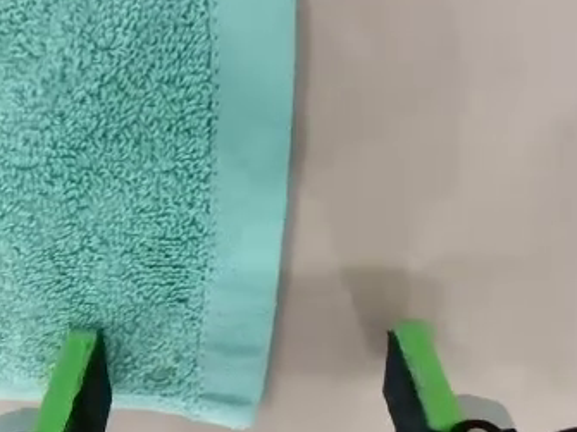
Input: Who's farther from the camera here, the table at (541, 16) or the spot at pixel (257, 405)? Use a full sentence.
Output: Of the table at (541, 16) and the spot at pixel (257, 405), the more distant from the viewpoint is the spot at pixel (257, 405).
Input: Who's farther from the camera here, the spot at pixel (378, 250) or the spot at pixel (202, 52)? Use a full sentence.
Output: Of the spot at pixel (378, 250) and the spot at pixel (202, 52), the more distant from the viewpoint is the spot at pixel (378, 250).
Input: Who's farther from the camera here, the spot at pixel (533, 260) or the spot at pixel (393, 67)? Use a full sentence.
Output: Of the spot at pixel (533, 260) and the spot at pixel (393, 67), the more distant from the viewpoint is the spot at pixel (533, 260).
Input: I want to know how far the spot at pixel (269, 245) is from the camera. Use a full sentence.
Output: Looking through the camera, the spot at pixel (269, 245) is about 5.7 inches away.
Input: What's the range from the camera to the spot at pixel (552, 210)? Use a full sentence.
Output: From the lens, the spot at pixel (552, 210) is about 5.7 inches away.
